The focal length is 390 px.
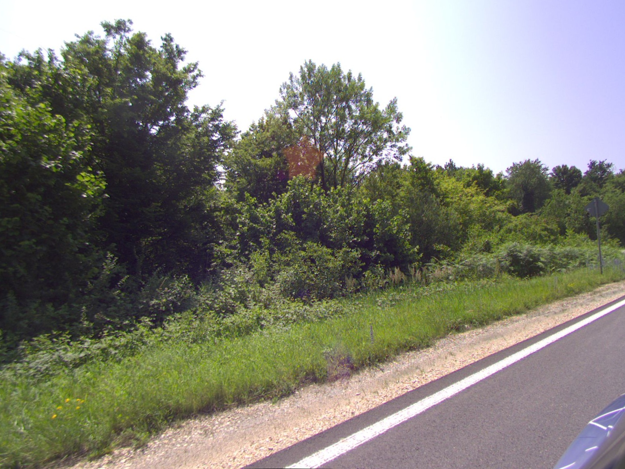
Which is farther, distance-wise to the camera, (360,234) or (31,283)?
(360,234)

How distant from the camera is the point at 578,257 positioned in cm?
1820

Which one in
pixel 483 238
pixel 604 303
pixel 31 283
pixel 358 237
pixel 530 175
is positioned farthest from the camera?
pixel 530 175

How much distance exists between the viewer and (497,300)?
8.40 metres

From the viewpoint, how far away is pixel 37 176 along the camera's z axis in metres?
6.68

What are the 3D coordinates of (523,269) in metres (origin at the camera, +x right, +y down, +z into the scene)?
(7.99, 1.28, 15.25)

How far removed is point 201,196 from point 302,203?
4.60m

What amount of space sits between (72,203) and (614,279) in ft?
53.1

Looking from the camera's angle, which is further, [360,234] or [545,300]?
[360,234]

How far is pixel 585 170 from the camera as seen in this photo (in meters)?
81.8

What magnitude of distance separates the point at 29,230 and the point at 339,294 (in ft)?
23.6

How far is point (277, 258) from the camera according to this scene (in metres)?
11.9

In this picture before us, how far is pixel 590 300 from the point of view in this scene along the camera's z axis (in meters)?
9.71

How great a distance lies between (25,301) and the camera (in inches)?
250

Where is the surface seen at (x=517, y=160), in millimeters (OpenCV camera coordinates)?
(36895, -12789, 72261)

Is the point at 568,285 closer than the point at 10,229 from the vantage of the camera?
No

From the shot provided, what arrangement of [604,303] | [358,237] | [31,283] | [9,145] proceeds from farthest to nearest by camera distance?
[358,237] > [604,303] > [31,283] > [9,145]

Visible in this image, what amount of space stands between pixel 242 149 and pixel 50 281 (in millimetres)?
15177

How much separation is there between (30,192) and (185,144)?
18.7ft

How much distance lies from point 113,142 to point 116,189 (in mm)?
1830

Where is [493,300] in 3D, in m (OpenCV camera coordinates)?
(3.57, 1.25, 7.91)

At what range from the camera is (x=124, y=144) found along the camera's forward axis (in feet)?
35.2

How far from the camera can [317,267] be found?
11088 mm
